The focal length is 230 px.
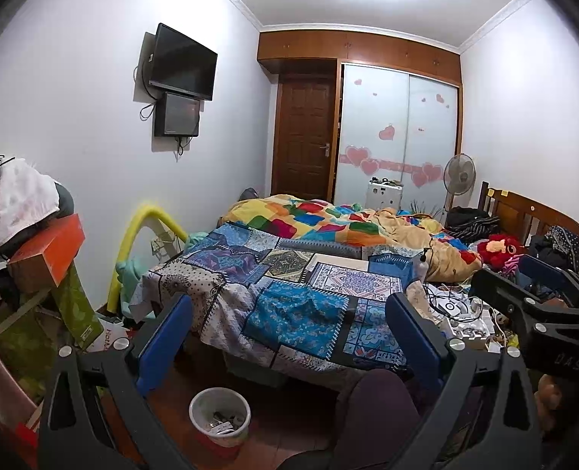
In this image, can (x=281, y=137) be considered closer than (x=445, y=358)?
No

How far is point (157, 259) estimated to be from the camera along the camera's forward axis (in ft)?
4.67

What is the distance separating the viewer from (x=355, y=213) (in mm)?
1512

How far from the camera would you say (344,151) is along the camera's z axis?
2453 millimetres

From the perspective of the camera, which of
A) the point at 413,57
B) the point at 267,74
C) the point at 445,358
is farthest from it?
the point at 267,74

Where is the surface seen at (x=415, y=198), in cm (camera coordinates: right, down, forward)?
(147.8, -41.8, 242.3)

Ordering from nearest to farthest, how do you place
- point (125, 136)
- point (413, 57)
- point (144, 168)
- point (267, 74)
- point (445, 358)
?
point (445, 358), point (125, 136), point (144, 168), point (413, 57), point (267, 74)

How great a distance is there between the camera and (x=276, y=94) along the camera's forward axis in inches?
115.19

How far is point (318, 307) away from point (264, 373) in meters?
0.41

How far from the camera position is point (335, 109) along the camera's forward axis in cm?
229.7

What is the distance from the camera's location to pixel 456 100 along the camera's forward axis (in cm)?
189.2

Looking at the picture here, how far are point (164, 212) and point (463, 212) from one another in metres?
2.15

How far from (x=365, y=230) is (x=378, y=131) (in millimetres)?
1779

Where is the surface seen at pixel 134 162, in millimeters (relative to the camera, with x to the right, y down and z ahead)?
(-898, -413, 1092)

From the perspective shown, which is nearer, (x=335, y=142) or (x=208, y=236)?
(x=208, y=236)

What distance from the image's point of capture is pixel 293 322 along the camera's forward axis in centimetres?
61.6

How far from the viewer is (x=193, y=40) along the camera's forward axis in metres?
1.09

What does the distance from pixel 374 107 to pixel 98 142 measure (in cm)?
255.3

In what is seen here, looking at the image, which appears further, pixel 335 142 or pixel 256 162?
pixel 256 162

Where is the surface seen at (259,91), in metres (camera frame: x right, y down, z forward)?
(-0.384, -1.829, 2.562)

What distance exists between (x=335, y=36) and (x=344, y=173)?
5.631 ft

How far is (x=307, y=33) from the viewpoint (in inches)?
78.99

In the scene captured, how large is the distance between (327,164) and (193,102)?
6.991ft
